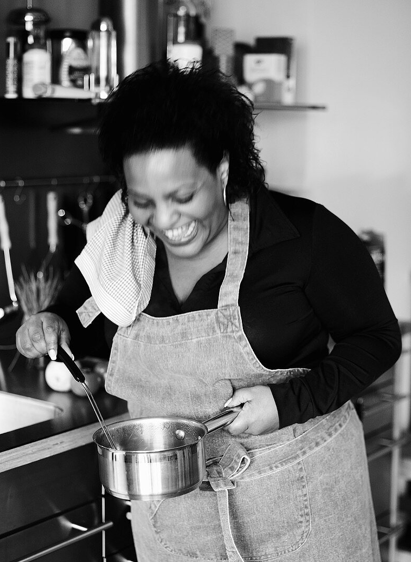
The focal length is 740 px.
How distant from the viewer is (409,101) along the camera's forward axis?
2694mm

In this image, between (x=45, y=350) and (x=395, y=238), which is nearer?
(x=45, y=350)

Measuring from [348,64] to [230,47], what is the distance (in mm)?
481

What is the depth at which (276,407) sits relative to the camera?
1.13 meters

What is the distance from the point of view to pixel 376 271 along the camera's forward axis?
123 cm

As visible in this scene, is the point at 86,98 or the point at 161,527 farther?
the point at 86,98

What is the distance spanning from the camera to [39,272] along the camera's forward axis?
1.97 metres

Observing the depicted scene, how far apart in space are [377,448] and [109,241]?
131cm

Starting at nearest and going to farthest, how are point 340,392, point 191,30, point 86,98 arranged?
point 340,392 < point 86,98 < point 191,30

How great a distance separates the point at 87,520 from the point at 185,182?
722mm

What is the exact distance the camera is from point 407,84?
2.67m

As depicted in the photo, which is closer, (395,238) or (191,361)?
(191,361)

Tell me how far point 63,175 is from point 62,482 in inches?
36.5

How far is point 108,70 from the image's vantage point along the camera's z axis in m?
1.79

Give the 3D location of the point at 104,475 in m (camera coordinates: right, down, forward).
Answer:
(-0.14, 0.27, 1.04)

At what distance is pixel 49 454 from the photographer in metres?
1.33

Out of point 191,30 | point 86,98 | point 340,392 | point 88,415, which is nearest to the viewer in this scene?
point 340,392

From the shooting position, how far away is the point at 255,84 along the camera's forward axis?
7.08ft

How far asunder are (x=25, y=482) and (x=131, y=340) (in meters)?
0.32

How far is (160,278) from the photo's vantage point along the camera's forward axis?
1315mm

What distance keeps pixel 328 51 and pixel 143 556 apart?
1.62 metres

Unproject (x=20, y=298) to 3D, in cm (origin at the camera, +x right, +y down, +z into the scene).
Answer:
(-47, 4, 188)

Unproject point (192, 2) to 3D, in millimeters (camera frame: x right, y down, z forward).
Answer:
(-37, -761, 2032)
